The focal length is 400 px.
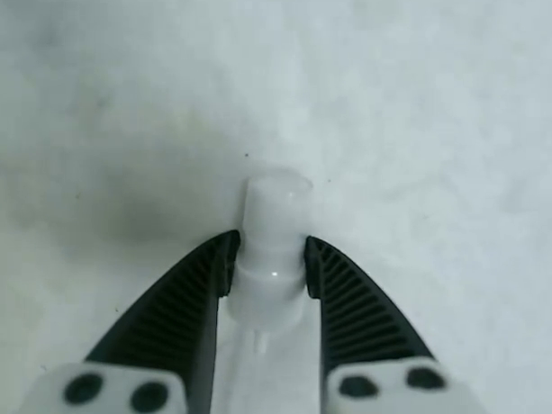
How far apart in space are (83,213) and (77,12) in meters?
0.068

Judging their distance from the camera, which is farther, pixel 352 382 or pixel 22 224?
pixel 22 224

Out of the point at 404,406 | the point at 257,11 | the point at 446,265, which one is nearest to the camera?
the point at 404,406

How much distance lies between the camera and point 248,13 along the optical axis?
125mm

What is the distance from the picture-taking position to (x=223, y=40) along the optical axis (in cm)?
12.8

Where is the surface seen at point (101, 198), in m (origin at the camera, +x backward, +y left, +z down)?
(-0.149, 0.063, -0.003)

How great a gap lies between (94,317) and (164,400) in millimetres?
109

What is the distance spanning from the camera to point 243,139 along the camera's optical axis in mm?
141

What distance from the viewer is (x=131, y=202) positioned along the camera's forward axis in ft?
0.489

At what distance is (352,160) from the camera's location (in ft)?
0.474

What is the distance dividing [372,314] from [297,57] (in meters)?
0.083

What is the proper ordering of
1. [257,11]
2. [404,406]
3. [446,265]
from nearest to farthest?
[404,406] < [257,11] < [446,265]

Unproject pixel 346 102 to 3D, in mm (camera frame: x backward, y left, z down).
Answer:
(-137, -24, -36)

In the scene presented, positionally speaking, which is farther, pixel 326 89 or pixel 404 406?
pixel 326 89

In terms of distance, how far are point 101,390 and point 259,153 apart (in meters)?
0.089

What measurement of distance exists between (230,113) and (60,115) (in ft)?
0.182

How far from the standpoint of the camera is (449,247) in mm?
158

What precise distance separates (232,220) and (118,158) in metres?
0.045

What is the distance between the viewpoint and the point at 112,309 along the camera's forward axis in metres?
0.167

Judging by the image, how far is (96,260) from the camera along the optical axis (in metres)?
0.159

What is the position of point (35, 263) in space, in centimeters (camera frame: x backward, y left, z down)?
(-16.0, 9.2, 2.2)

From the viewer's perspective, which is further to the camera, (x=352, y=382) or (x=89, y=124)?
(x=89, y=124)

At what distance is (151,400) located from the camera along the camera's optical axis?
0.075 metres
